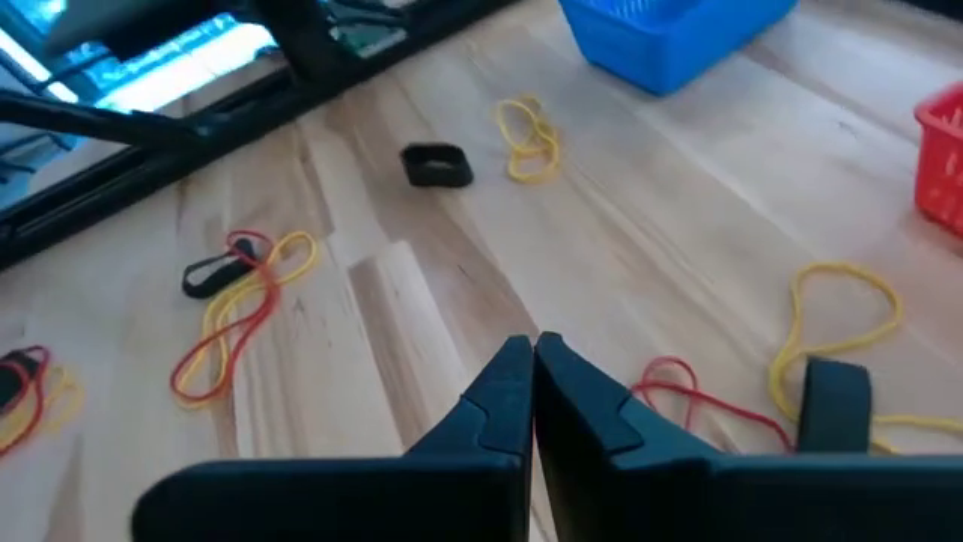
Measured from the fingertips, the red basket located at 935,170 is 22 cm away.
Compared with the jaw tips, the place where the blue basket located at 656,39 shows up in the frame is higher.
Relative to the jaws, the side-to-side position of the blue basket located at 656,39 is 9 cm to the right.
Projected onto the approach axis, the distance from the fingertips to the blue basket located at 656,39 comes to 23 cm.
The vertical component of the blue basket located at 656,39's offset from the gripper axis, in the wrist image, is 8 cm up.
